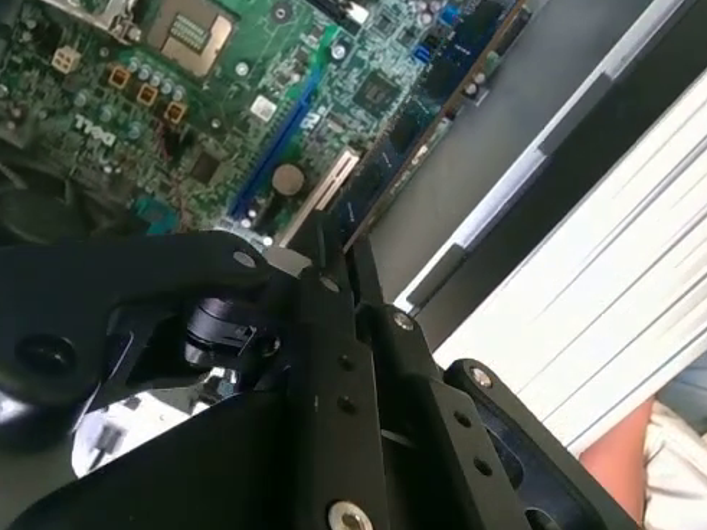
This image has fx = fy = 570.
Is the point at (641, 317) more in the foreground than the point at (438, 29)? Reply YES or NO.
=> NO.
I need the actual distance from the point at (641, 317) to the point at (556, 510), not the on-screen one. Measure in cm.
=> ~40.9 centimeters.
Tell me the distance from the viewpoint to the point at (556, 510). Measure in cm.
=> ~9.5 centimeters.
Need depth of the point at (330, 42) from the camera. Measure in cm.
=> ~32.9 centimeters.
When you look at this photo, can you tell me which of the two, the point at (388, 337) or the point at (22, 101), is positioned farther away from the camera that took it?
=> The point at (22, 101).
